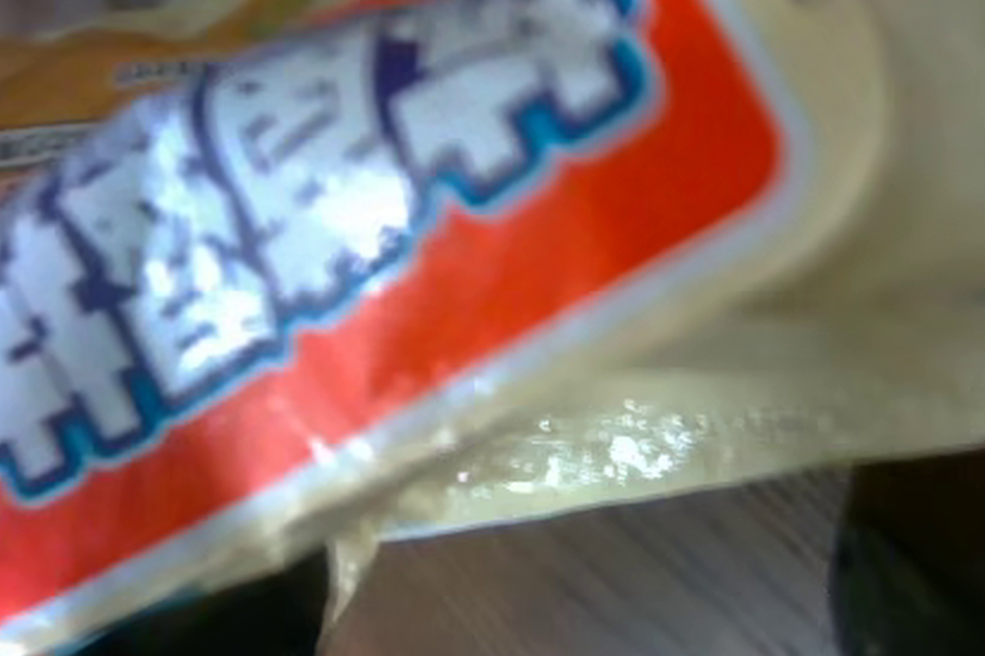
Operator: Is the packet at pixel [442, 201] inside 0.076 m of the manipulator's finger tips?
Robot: Yes
